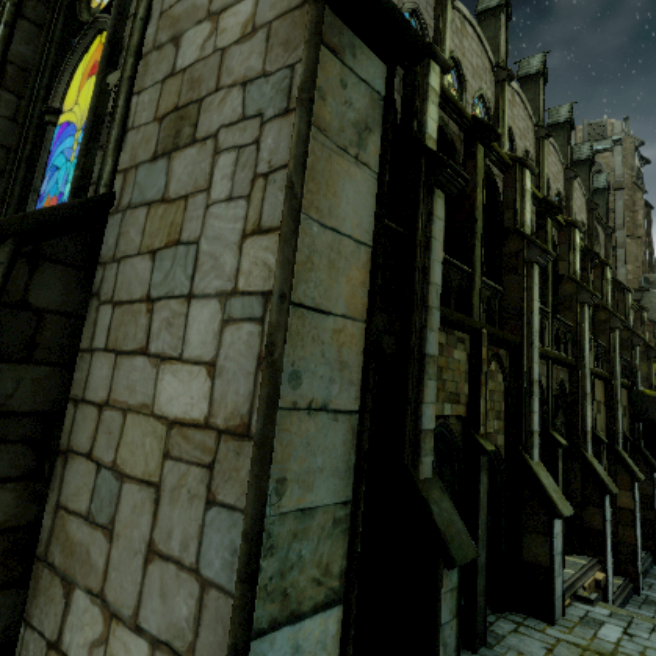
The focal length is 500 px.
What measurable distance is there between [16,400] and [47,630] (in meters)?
1.70

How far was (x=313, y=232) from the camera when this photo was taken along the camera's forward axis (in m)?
3.09

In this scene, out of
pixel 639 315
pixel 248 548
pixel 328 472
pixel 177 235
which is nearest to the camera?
pixel 248 548

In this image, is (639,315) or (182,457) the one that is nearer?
(182,457)

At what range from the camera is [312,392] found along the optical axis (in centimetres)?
309

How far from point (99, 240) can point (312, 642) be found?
364 centimetres

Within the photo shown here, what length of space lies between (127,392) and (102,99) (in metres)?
3.50

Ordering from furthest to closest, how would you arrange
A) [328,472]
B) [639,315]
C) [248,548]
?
1. [639,315]
2. [328,472]
3. [248,548]

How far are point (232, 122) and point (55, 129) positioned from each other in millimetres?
4618

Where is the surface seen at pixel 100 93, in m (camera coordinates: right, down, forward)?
(-2.53, -2.62, 5.36)

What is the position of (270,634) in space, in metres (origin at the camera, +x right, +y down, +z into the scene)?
(-0.30, 1.59, 2.84)

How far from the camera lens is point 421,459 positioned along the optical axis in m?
9.01

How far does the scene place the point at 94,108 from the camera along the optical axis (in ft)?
17.4

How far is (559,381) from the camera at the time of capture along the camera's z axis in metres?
17.5

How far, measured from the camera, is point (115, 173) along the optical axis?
4.71 metres

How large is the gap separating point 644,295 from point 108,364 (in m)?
45.7

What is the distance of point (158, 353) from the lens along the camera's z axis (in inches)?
147

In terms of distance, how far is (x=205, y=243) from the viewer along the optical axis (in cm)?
360

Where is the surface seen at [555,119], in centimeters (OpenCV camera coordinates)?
(1525, -1400, 3198)

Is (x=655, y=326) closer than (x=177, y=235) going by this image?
No

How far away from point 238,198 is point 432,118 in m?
8.03

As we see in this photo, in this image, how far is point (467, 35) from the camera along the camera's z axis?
19.9 metres

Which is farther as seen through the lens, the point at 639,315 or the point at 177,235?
the point at 639,315
